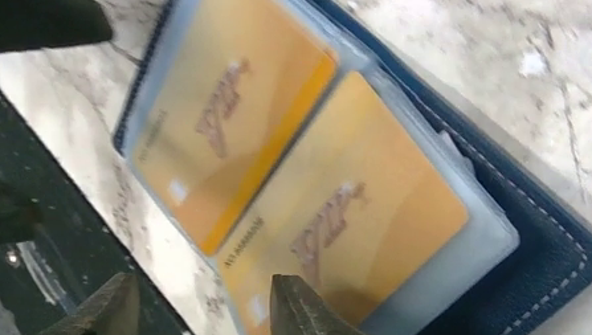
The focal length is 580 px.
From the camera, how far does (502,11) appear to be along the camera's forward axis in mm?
144

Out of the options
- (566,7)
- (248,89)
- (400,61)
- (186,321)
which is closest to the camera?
(566,7)

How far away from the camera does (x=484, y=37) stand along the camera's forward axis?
147mm

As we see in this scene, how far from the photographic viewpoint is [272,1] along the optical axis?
0.172 metres

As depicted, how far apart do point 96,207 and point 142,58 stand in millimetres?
80

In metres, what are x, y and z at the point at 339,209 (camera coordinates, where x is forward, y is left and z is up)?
(0.158, -0.011, -0.012)

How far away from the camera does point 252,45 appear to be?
17.8 cm

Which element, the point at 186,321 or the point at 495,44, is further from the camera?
the point at 186,321

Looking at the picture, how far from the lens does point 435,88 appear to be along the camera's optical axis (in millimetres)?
156

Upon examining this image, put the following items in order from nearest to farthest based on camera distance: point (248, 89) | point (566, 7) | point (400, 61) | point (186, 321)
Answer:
point (566, 7) < point (400, 61) < point (248, 89) < point (186, 321)

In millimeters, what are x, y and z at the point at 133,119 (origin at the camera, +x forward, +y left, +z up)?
(220, 63, 19)

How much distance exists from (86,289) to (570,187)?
23.0 centimetres

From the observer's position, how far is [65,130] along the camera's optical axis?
278 mm

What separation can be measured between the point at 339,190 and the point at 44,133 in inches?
7.83

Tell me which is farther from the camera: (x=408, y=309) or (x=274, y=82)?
(x=274, y=82)

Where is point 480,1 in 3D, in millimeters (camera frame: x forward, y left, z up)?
(146, -44, 39)

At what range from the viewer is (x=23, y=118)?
0.309 metres

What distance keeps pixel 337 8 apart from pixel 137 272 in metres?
0.151

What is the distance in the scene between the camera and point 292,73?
0.557 feet

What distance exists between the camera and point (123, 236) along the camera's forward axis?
0.839ft

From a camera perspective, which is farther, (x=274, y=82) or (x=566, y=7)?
(x=274, y=82)

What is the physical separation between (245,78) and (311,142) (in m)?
0.032
